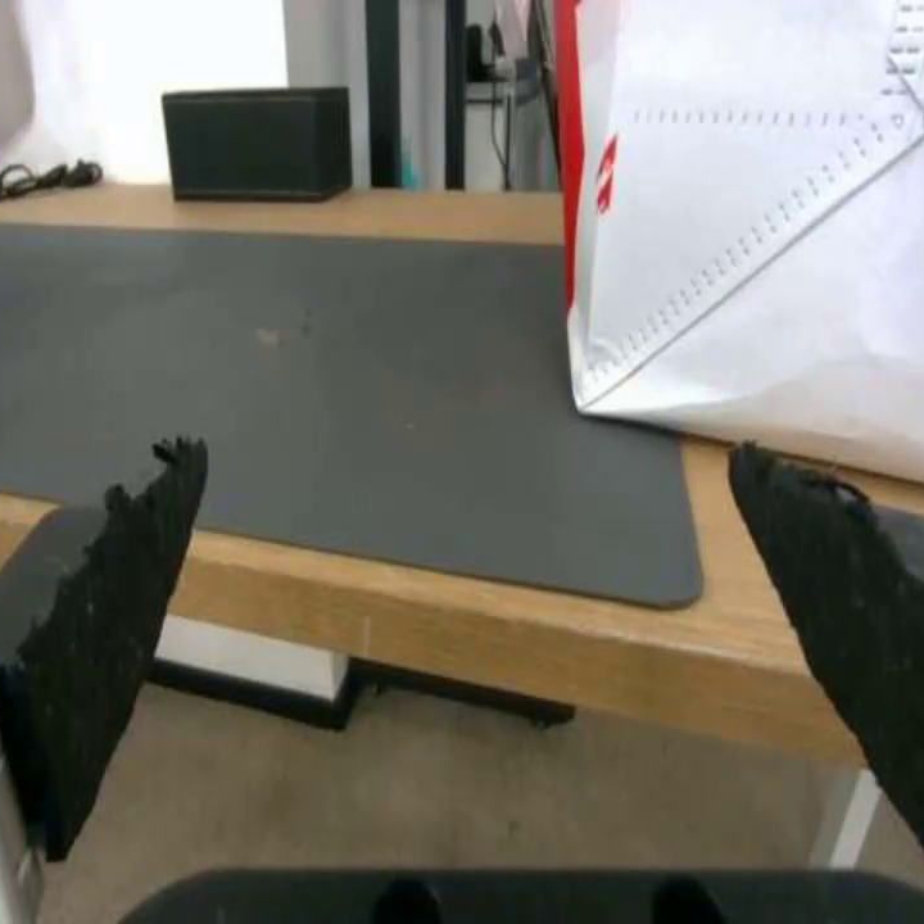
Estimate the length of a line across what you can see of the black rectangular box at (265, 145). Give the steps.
Real size ≈ 22.2 cm
Edge pixels: (168, 148), (349, 143)
Size in pixels = √((349 − 168)² + (148 − 143)²) = 181 px
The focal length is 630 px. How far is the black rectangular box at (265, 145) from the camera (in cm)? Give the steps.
Depth = focal length × real size / size in pixels = 630 × 22.2 / 181 = 77.3 cm
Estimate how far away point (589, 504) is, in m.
0.225
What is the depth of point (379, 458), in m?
0.263
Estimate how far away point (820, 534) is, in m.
0.099
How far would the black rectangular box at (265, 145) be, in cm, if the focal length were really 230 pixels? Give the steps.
Depth = focal length × real size / size in pixels = 230 × 22.2 / 181 = 28.2 cm
